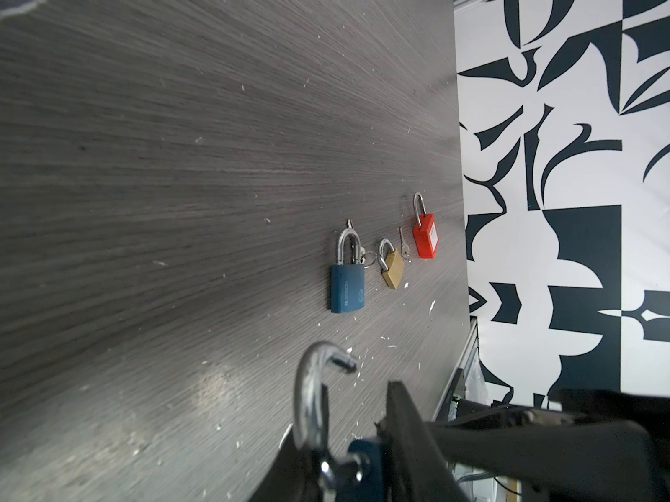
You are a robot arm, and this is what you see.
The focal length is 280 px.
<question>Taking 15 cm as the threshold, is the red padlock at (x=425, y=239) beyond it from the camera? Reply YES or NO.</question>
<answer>YES</answer>
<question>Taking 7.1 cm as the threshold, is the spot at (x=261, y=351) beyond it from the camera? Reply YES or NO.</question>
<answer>YES</answer>
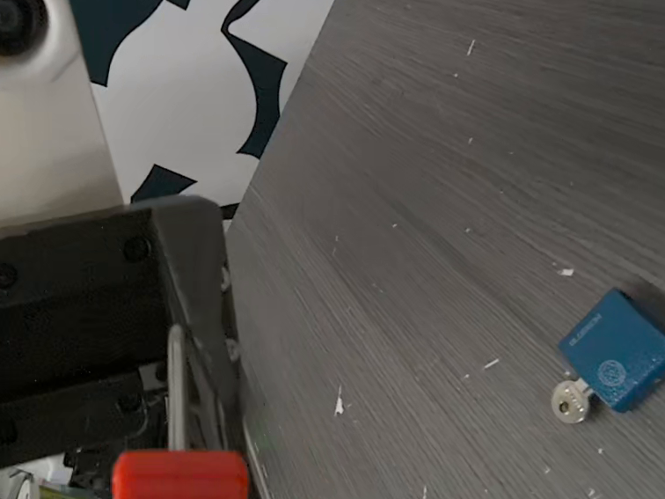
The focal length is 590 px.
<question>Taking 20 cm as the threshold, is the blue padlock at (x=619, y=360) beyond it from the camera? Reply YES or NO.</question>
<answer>YES</answer>
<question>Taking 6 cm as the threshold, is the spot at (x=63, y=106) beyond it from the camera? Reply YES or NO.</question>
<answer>YES</answer>
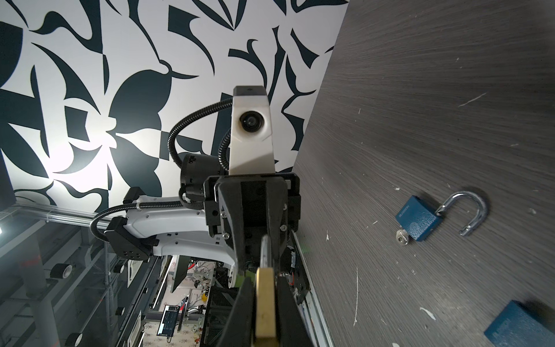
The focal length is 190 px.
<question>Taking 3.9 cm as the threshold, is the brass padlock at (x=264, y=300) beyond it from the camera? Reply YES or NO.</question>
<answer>YES</answer>
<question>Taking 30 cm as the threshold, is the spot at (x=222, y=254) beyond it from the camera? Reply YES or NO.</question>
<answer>YES</answer>
